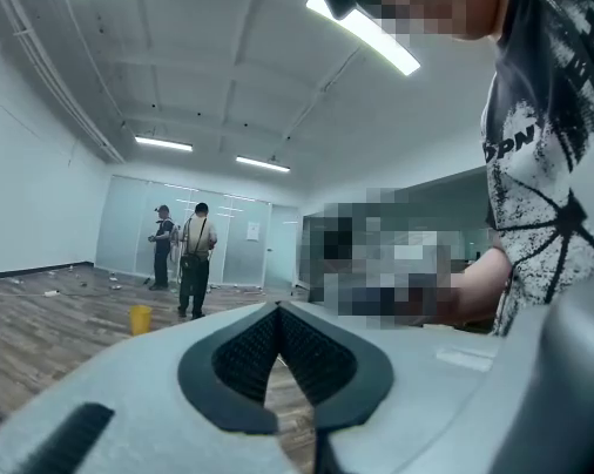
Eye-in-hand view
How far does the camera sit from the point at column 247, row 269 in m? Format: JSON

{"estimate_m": 4.29}

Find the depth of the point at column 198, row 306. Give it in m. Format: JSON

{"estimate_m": 2.24}

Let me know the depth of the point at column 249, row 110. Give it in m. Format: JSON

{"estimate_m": 2.58}

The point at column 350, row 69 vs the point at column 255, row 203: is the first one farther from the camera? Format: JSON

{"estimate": false}

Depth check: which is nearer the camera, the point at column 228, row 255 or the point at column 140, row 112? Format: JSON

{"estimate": "point at column 140, row 112"}

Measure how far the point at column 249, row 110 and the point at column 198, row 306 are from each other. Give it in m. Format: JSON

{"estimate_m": 3.32}

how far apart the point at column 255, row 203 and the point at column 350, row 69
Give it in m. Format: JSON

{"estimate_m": 3.46}

